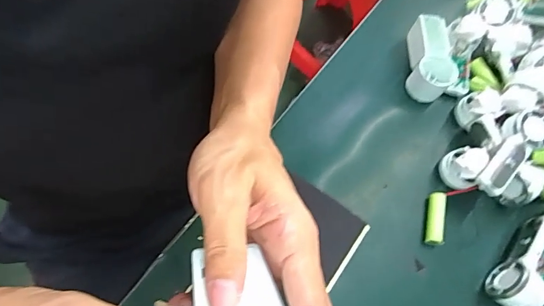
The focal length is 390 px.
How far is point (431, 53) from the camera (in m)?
0.420
